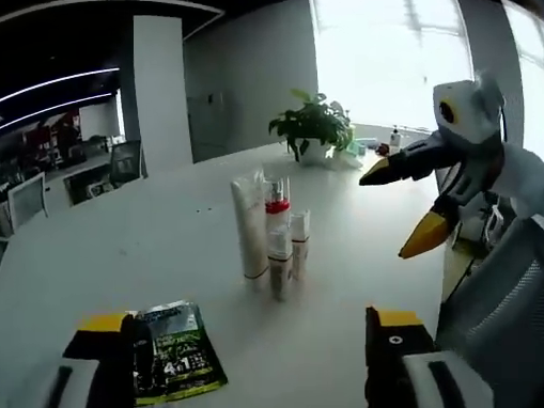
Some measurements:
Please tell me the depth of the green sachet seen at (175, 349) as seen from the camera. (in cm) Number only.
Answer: 22.3
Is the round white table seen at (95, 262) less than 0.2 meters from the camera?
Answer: No
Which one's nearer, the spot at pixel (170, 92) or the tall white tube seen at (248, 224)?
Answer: tall white tube seen at (248, 224)
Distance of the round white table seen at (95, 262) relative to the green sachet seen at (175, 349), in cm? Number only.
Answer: 31.7
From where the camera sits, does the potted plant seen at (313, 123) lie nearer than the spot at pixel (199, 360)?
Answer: No
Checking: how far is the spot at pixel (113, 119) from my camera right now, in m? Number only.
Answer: 4.034
